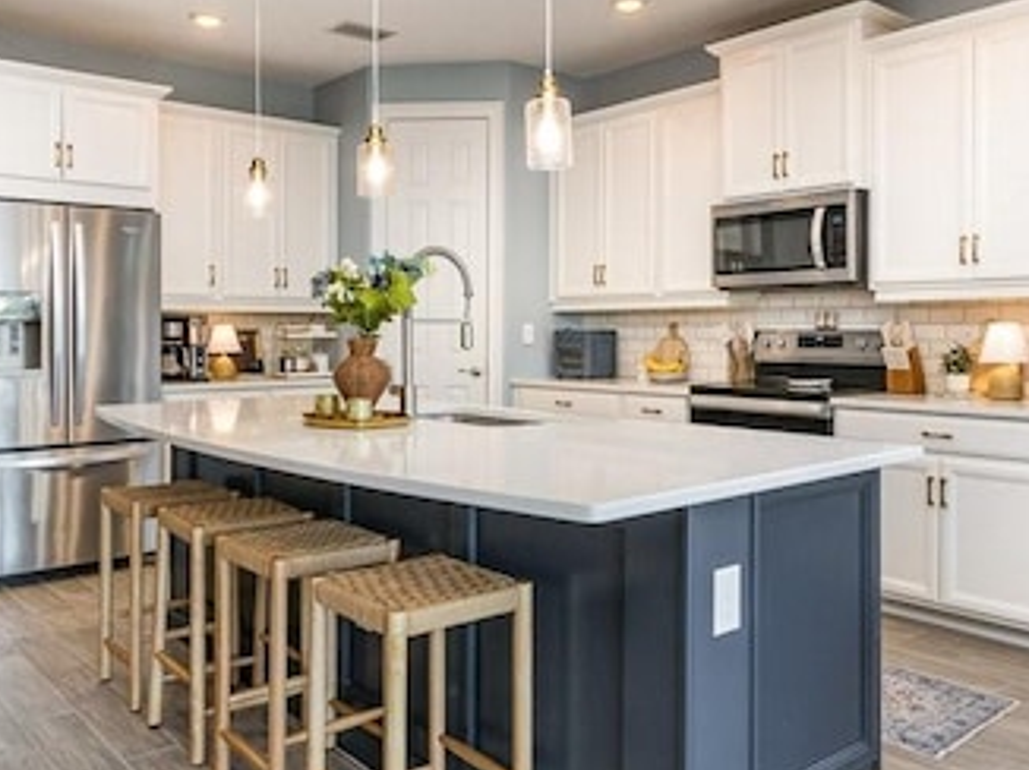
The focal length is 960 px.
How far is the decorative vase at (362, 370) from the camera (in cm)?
289.7
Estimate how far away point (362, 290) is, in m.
2.848
